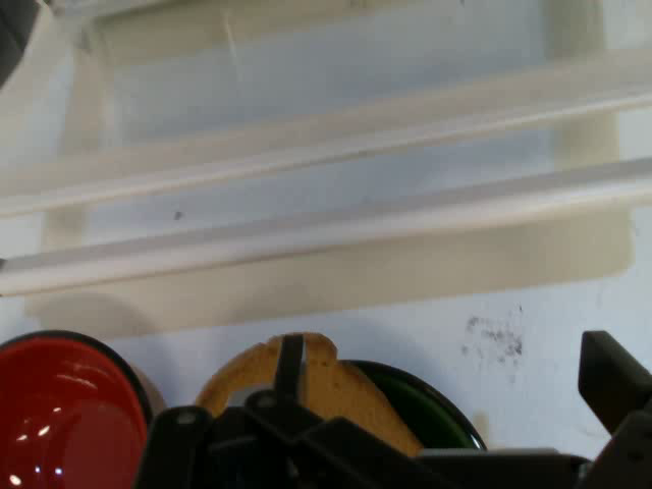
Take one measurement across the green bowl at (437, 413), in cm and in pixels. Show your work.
Actual span ≈ 2.3 cm
Opposite edges: (401, 418), (433, 388)
Span in the image = √((433 - 401)² + (418 - 388)²) = 44 px
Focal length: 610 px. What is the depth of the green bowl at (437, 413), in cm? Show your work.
Depth = focal length · actual span / span in the image = 610 · 2.3 / 44 = 31.9 cm
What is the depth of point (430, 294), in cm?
39.0
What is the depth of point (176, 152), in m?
0.465
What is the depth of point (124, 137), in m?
0.485
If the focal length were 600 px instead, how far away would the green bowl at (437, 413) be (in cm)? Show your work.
Depth = focal length · actual span / span in the image = 600 · 2.3 / 44 = 31.4 cm
